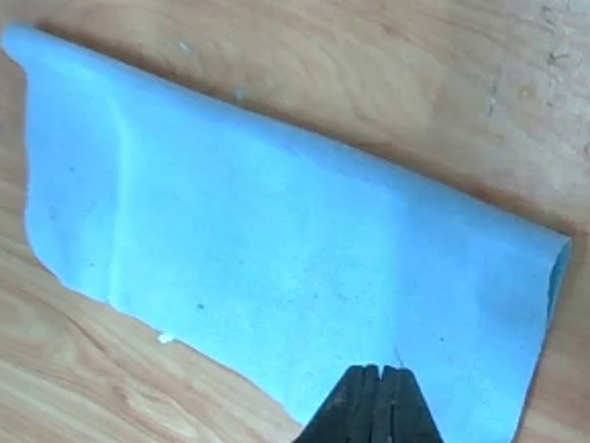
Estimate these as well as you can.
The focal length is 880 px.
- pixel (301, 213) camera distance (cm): 18.4
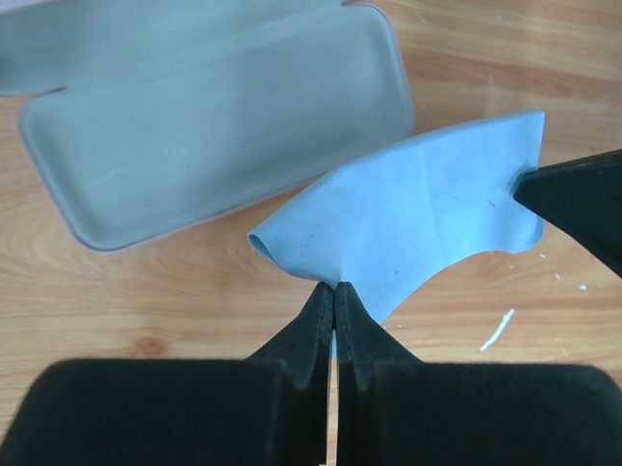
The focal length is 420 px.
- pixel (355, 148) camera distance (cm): 21.6
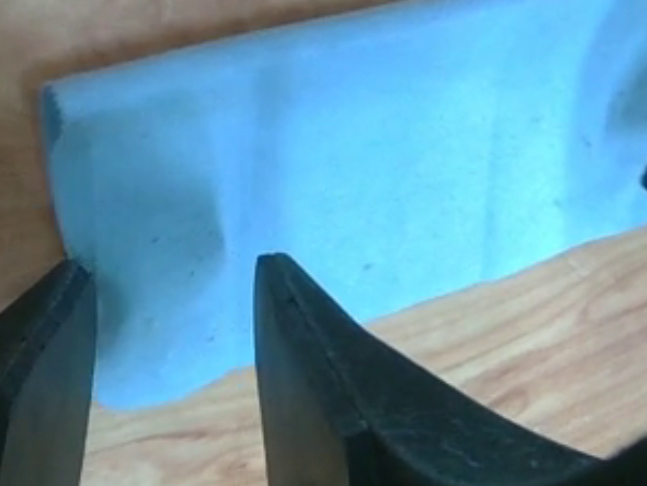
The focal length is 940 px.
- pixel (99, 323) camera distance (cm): 15.3
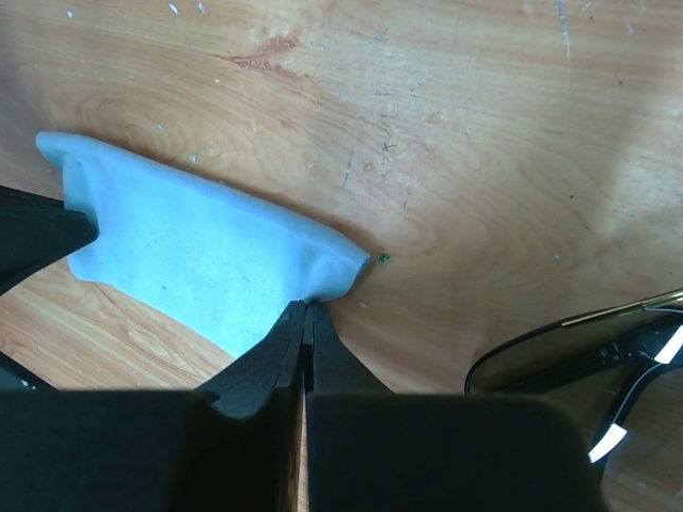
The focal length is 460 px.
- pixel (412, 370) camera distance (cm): 14.4
